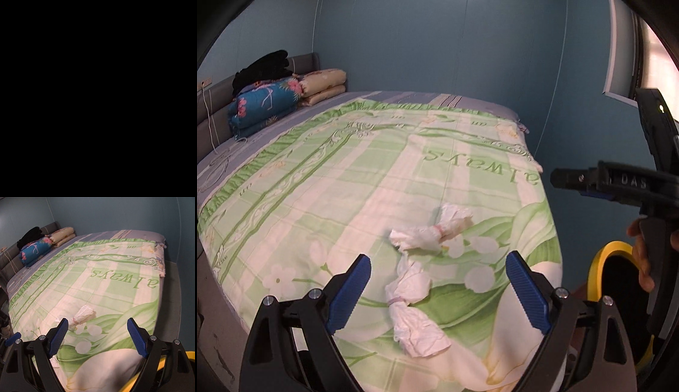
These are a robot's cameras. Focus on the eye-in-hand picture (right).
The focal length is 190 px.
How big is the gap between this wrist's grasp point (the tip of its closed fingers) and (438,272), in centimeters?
13.9

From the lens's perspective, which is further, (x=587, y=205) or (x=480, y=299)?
(x=587, y=205)

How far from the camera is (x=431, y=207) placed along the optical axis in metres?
0.36

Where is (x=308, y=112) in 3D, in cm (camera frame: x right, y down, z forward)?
(-97.3, -69.6, 100.6)

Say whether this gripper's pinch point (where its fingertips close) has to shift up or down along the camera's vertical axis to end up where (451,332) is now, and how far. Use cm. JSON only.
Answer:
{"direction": "down", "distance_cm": 12.0}

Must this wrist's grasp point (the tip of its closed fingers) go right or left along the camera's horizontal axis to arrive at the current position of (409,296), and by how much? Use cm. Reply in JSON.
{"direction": "left", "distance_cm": 3.4}

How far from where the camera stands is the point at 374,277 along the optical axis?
0.24 m

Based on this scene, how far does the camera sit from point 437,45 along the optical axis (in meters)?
1.18

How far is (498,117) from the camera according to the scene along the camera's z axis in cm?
80.7

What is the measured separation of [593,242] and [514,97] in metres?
1.34

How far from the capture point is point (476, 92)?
139.3 centimetres

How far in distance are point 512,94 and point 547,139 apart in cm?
48.9

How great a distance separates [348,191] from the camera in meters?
0.38

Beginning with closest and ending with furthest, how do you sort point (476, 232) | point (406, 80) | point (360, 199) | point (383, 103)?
1. point (476, 232)
2. point (360, 199)
3. point (383, 103)
4. point (406, 80)

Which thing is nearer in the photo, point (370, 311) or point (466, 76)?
point (370, 311)

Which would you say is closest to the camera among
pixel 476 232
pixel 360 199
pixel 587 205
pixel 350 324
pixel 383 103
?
pixel 350 324

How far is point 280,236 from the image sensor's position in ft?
0.84

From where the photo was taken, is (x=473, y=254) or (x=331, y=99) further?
(x=331, y=99)

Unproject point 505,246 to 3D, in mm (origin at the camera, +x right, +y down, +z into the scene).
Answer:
(116, 71, 300)

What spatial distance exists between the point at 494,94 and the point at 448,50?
22.69 inches

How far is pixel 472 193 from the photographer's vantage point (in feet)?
1.31

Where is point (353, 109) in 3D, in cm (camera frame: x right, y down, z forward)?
(-48.0, -54.0, 87.3)

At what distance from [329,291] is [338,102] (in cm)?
159.8

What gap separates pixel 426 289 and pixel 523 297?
0.16 m

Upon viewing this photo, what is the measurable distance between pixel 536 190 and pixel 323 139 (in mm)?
747

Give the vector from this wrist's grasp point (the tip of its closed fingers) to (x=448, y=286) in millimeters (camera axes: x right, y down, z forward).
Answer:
(15, 78, 108)

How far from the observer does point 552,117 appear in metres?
1.22
